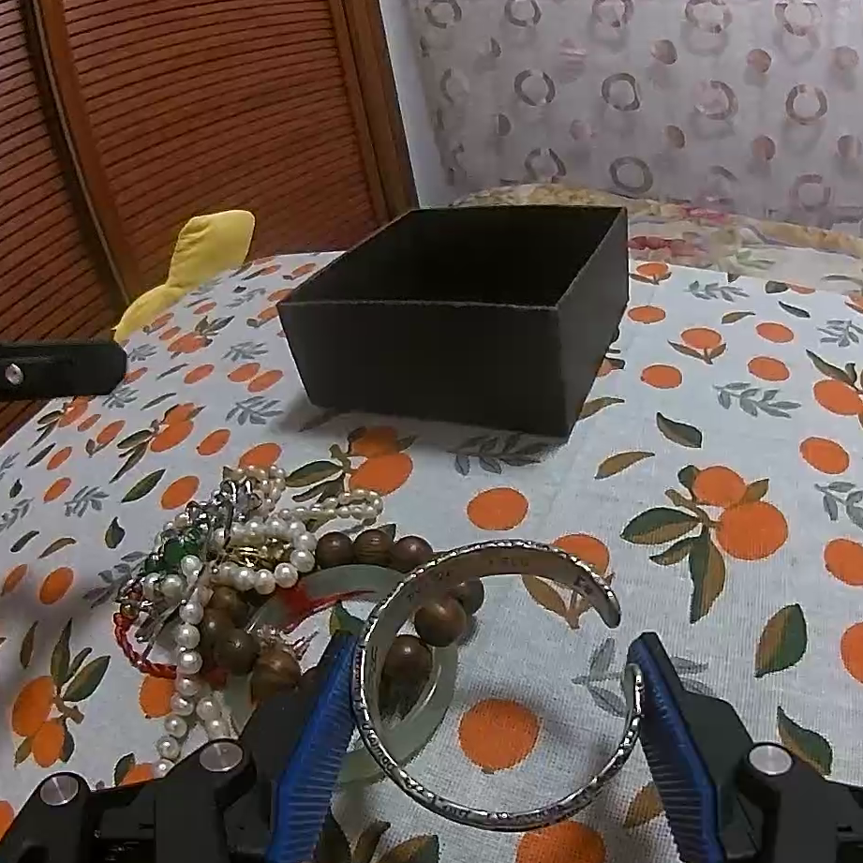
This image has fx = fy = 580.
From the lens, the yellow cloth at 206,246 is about 22.6 in away.
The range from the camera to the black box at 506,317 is 7.6 in.
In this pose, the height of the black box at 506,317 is 2.2 in.
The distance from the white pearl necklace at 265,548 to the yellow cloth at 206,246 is 22.6 in.
